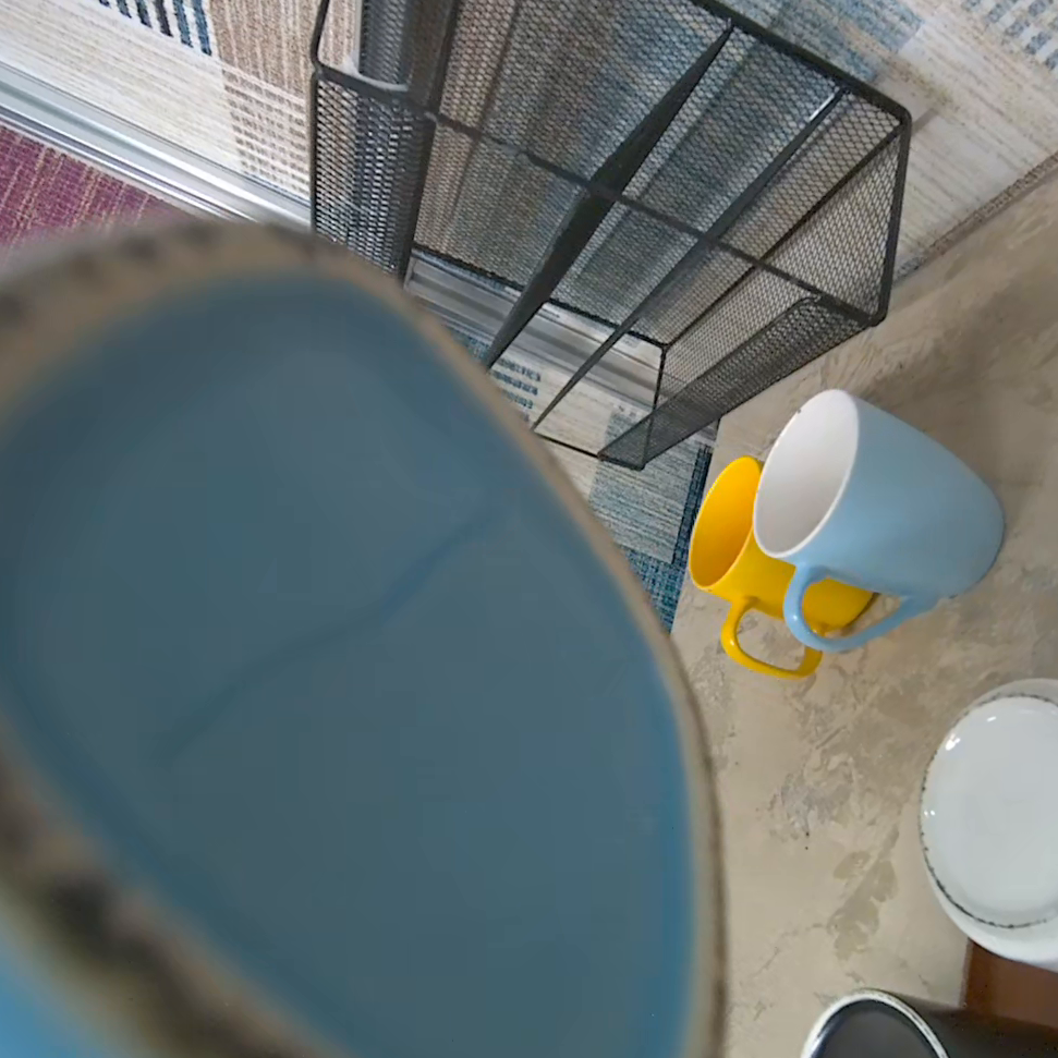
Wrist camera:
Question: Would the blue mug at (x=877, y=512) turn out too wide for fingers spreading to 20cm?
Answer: No

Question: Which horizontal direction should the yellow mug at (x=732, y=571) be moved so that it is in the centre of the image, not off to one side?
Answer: Left

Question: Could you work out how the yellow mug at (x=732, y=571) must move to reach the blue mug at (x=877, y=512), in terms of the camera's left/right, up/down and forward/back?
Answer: Right by 5.0cm, up by 2.2cm, back by 8.5cm

